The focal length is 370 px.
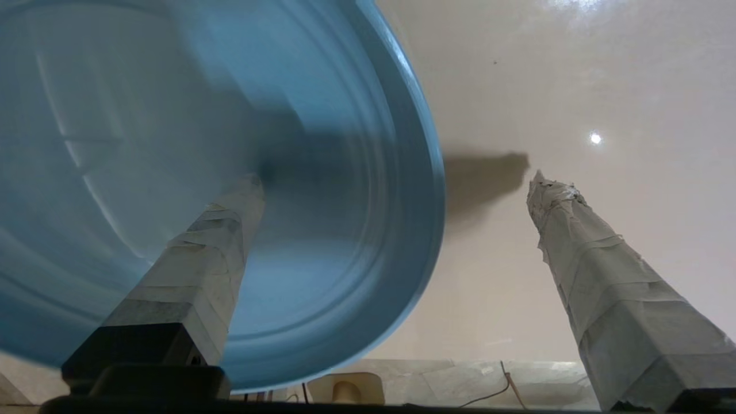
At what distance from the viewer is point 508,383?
6.531ft

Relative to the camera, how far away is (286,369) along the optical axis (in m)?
0.172

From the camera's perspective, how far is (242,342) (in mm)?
182

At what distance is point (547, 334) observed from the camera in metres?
0.187

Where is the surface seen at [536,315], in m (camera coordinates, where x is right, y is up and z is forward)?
(0.081, -0.052, 0.180)

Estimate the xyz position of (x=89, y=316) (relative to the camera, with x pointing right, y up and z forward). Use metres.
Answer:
(-0.130, -0.049, 0.169)

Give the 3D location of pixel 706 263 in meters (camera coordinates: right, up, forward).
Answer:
(0.144, -0.023, 0.157)

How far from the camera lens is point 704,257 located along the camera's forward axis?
0.155m

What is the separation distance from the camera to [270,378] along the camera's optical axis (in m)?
0.172

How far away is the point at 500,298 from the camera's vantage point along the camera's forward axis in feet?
0.572

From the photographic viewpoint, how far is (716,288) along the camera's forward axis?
0.166 metres

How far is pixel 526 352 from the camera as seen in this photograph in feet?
0.638
